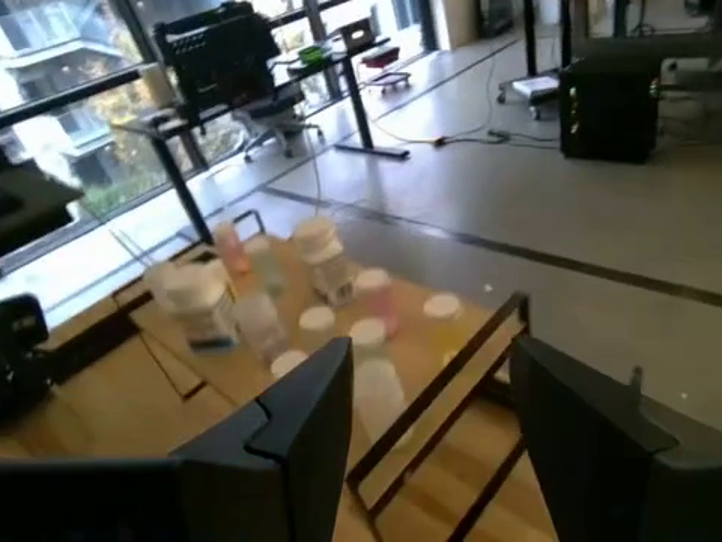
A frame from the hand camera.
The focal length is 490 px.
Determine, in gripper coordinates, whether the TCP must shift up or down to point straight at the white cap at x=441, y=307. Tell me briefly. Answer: Move down.
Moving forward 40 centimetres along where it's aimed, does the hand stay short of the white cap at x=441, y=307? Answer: no
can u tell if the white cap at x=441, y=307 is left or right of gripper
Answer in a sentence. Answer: Horizontally, the white cap at x=441, y=307 is offset from the gripper to the right.
